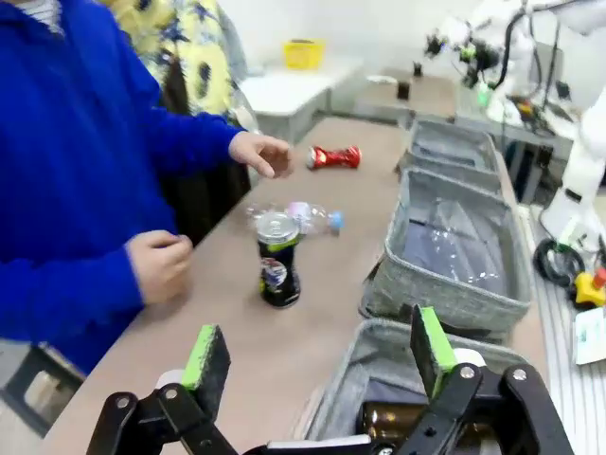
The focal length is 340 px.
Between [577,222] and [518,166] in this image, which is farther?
[518,166]

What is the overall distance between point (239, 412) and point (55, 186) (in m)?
0.35

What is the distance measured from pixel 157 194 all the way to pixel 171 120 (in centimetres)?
14.0

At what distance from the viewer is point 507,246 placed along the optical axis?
1.689 ft

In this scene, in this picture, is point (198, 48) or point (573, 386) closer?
point (573, 386)

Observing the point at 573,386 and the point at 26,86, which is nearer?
the point at 26,86

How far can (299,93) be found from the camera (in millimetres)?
1380

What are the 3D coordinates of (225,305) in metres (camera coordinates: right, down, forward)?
(-0.113, 0.106, 0.485)

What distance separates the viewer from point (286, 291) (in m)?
0.47

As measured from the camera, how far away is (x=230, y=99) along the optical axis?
2.766 ft

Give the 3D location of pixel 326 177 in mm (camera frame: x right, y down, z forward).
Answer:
(53, -127, 785)

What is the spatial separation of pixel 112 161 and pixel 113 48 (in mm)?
180

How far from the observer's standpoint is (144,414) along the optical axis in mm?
89

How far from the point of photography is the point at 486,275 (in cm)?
43.8

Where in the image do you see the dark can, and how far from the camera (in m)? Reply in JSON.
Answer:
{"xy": [276, 259], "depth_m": 0.437}

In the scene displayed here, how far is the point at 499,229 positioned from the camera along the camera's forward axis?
1.884ft

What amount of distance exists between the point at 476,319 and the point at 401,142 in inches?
26.81

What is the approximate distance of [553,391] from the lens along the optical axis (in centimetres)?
46.7
